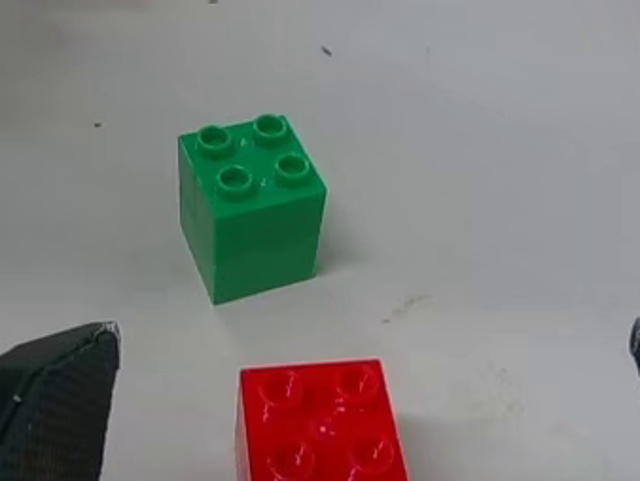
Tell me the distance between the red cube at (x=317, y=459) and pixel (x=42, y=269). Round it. About 4 in, straight-line.
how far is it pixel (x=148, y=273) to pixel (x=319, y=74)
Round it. Approximately 4 in.
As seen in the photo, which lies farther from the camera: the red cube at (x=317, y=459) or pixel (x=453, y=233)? Pixel (x=453, y=233) is more distant.
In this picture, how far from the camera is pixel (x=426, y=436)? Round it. It's about 7 in away.
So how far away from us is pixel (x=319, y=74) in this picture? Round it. Maybe 10 in.
